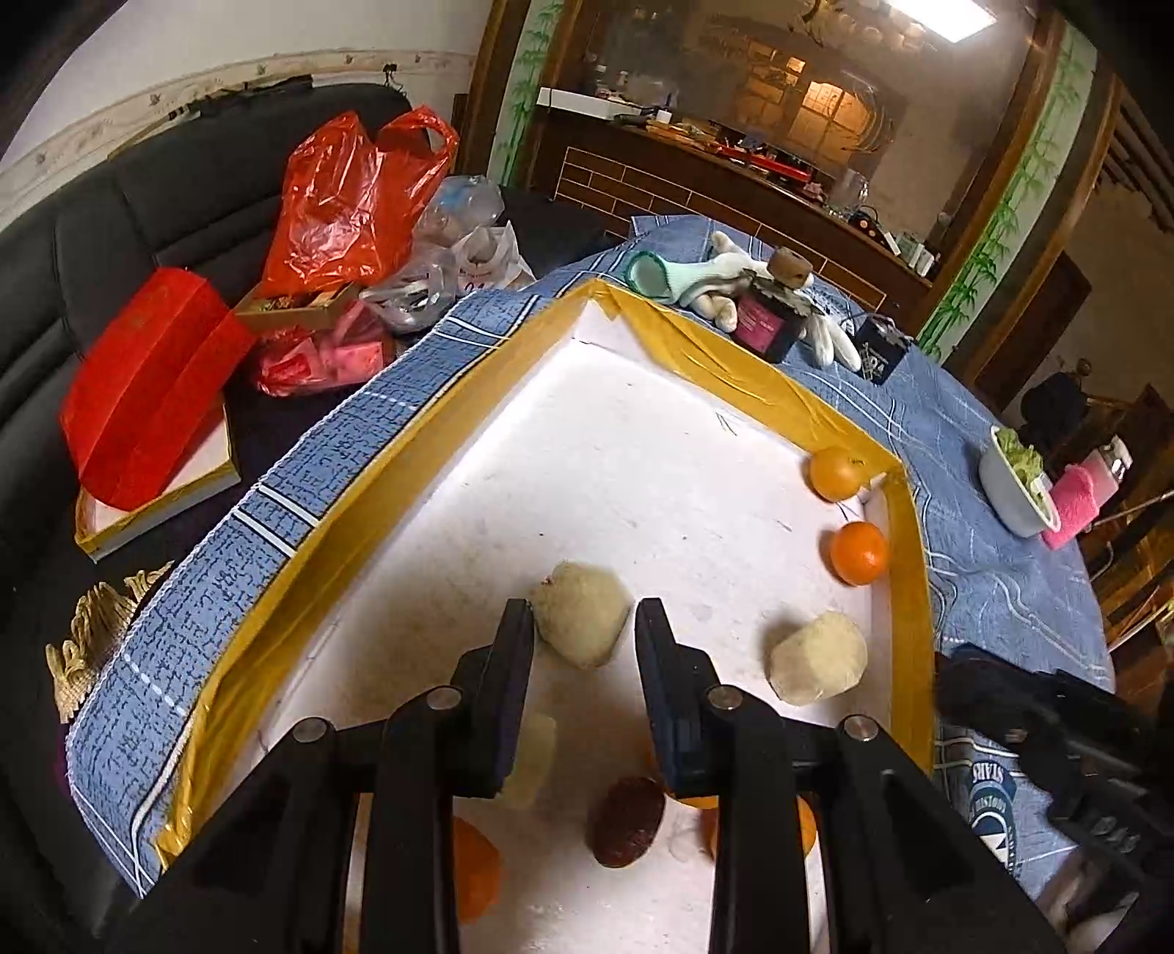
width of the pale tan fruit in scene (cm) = 2.9
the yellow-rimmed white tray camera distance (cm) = 25.2
